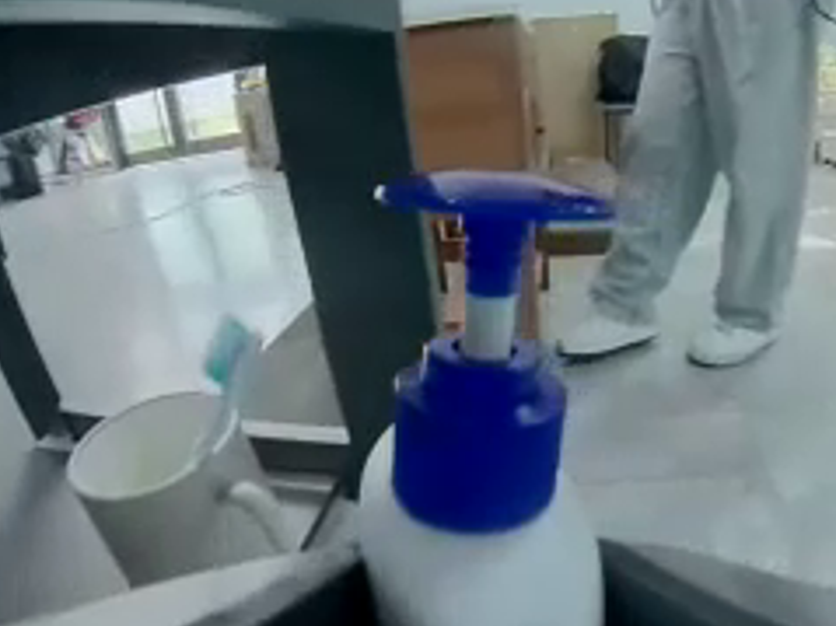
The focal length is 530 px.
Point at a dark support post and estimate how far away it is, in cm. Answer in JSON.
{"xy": [337, 82], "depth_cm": 22.1}
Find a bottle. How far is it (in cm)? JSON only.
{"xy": [477, 540], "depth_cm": 7.9}
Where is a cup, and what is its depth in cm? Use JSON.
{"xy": [159, 505], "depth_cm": 19.4}
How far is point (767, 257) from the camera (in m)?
1.040
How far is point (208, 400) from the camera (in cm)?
24.0
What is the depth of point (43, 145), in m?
3.998
